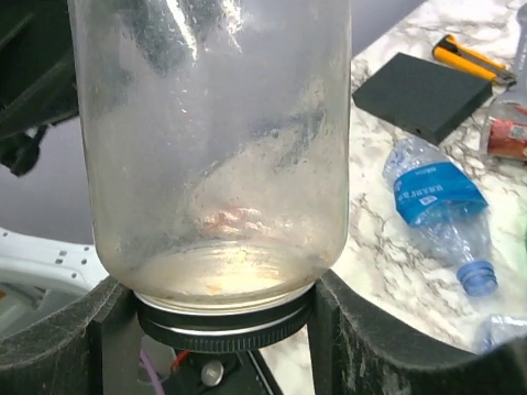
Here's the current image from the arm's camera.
Seen by the camera, which item is not farther left, the blue label at [435, 184] or the red label at [515, 140]? Answer: The red label
Does moving the blue label at [435, 184] a short way to the right in the image take it farther from the red label at [515, 140]? Answer: No
